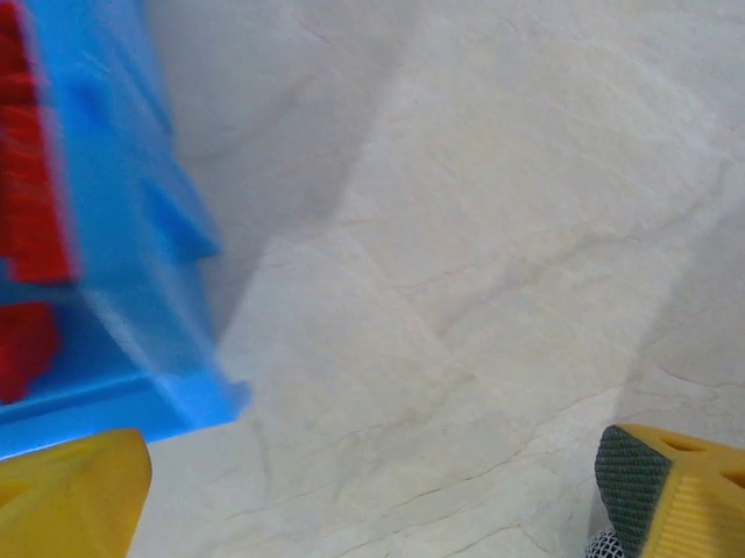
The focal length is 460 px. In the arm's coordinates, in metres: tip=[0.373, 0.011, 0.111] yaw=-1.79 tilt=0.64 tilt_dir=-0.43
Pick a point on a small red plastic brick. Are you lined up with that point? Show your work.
Small red plastic brick: pixel (29, 334)
Spot straight below the gripper: (338, 405)
Error right in the picture ≈ -0.107 m
Error up in the picture ≈ 0.028 m
Picture right, in the arm's axes = (cos(yaw), sin(yaw)) = (cos(-1.79), sin(-1.79)) = (-0.217, -0.976)
Picture up, in the arm's axes = (-sin(yaw), cos(yaw)) = (0.976, -0.217)
Move = error right * picture right + error up * picture up = -0.107 * (-0.217, -0.976) + 0.028 * (0.976, -0.217) = (0.051, 0.098) m
New position = tip + move = (0.373, 0.011) + (0.051, 0.098) = (0.424, 0.109) m
Length of the move = sqrt(0.051^2 + 0.098^2) = 0.110 m
Lined up (within 0.02 m)? 0.110 >= 0.02, so no
